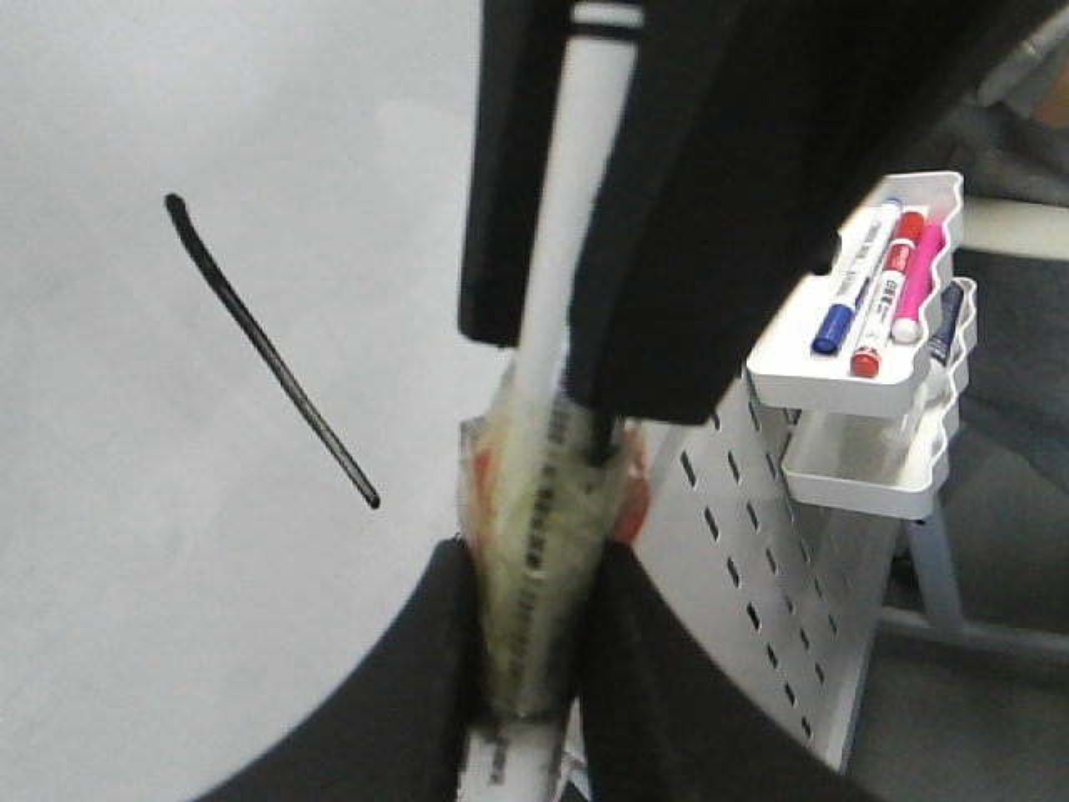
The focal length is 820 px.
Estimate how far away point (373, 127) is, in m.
0.23
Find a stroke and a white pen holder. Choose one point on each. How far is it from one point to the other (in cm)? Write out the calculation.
Stroke: at (266, 353), depth ≈ 20.5 cm
White pen holder: at (842, 391), depth ≈ 44.0 cm
Difference across the image ≈ 23.1 cm
Depth difference = 44.0 − 20.5 = 23.5 cm
Total distance = √(difference across the image² + depth difference²) = √(23.1² + 23.5²) = 33.0 cm
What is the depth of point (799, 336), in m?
0.49
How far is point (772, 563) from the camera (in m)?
0.51
